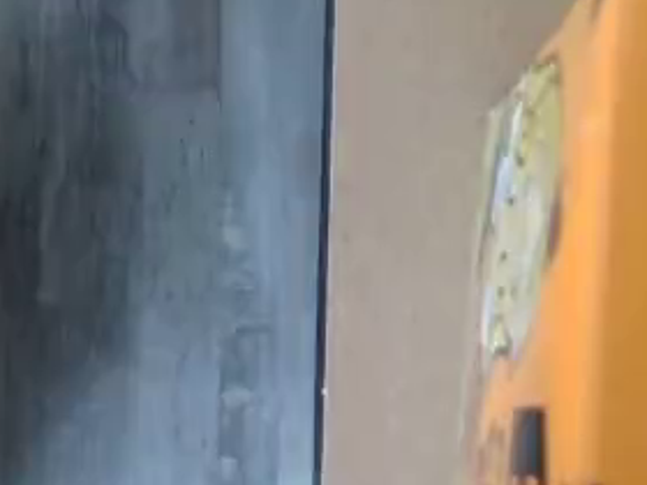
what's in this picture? a close, blurry view of an orange package with a pale oval picture on it, next to a flat tan surface and a grey wood-look floor.
How much is the distance from the tan board seen at [440, 47] to point [558, 181]? Roughly is fine. 0.13 m
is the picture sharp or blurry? pretty blurry and low-res
Distance of the tan board seen at [440, 47] from the lens? Roughly is fine. 0.26 m
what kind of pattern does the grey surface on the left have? it has a streaky wood-grain look in lighter and darker greys.
